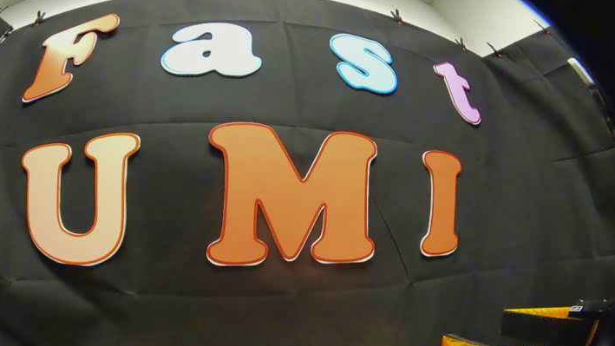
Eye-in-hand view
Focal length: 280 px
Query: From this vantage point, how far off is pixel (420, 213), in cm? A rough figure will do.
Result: ~72 cm.
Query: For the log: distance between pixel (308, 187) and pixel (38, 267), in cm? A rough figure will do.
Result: ~68 cm.
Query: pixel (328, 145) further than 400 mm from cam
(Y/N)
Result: Y.
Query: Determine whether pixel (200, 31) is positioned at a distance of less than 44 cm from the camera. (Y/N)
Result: N.
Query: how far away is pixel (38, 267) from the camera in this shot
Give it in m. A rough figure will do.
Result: ~0.38 m.
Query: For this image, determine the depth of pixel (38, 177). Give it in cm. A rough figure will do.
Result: ~42 cm.
